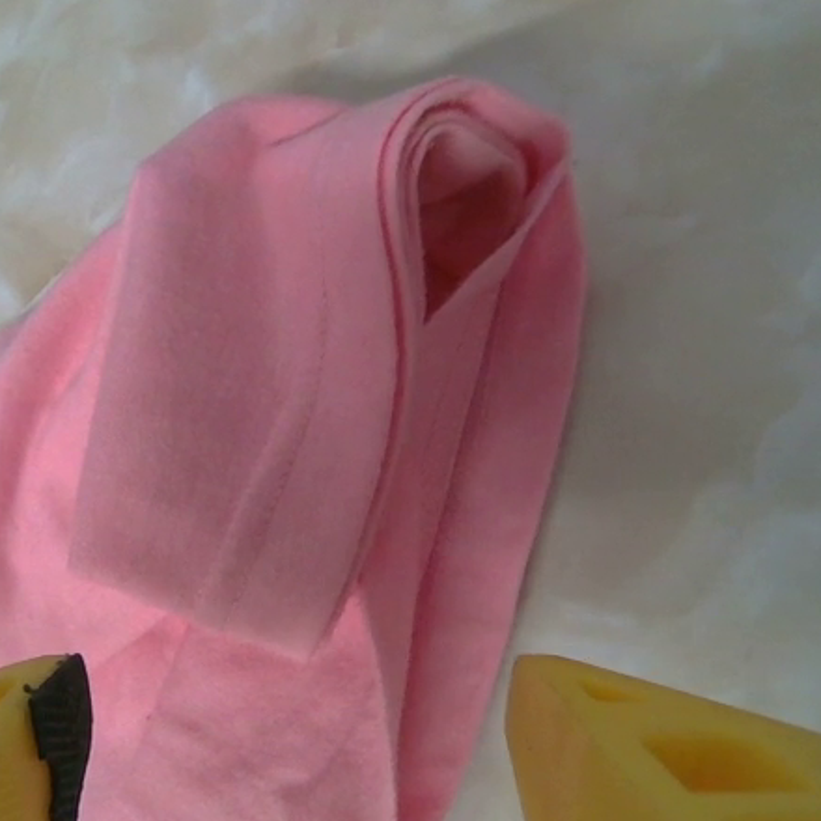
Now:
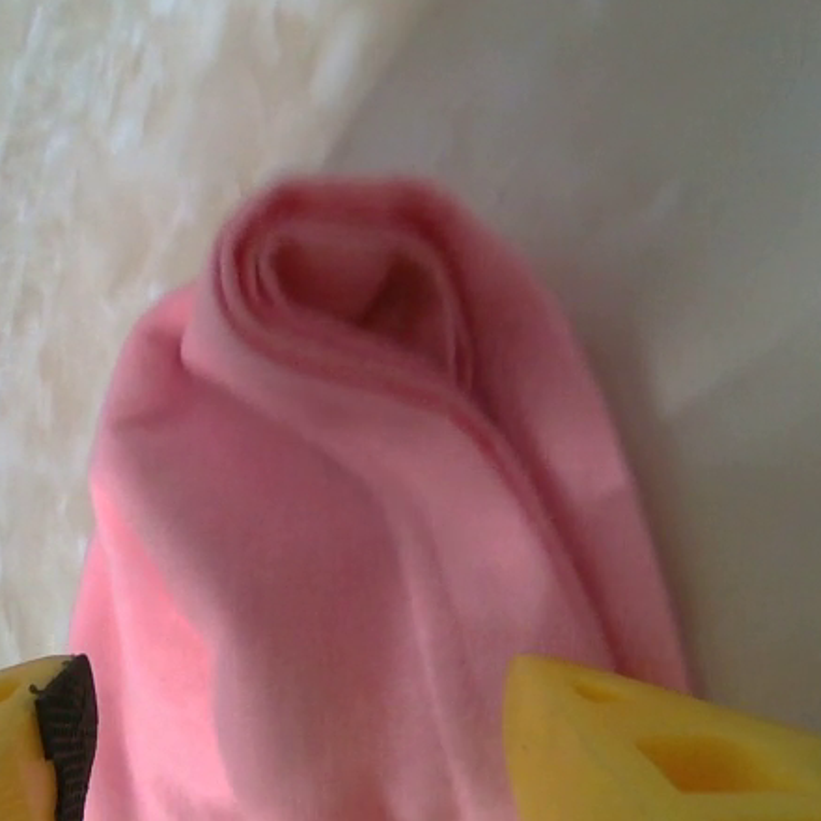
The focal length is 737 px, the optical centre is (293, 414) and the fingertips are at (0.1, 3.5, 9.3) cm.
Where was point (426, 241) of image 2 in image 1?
[526, 173]
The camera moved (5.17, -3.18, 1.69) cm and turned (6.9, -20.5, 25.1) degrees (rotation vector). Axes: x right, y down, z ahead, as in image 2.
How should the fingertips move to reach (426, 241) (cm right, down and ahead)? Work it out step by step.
Match in image 1: (526, 173)
Lens distortion: small
Corrected for the turn = (526, 173) rotated by (-6.9, 20.5, -25.1) degrees = (707, 89)
Disparity in x = 707 - 426 = 281 px
Pixels from centre = 707 - 293 = 414 px
Depth = (focal length * move right - pixels from centre * move ahead) / disparity = (737 * 5.17 - 414 * 1.69) / 281 = (3810.29 - 699.66) / 281 = 3110.63 / 281 = 11.1 cm
Right of the camera = (x - centre x) * depth / focal length = (426 - 293) * 11.1 / 737 = 2.0 cm
Down from the camera = (y - centre y) * depth / focal length = (241 - 414) * 11.1 / 737 = -2.6 cm
Offset = (right, down, depth) - fingertips = (2.0, -2.6, 11.1) - (0.1, 3.5, 9.3) = (1.9, -6.1, 1.8) cm
Between the fingers? no
